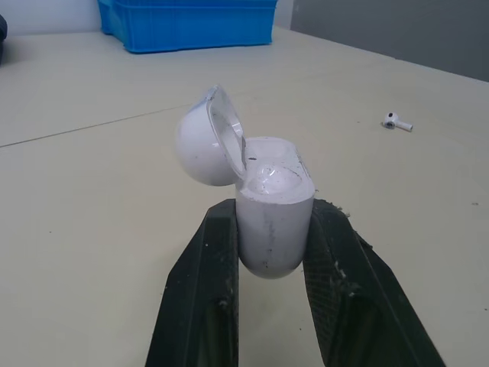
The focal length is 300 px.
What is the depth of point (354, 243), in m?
0.069
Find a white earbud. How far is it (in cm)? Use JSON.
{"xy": [391, 121], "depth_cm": 32.5}
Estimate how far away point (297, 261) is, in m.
0.082
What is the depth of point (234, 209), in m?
0.083
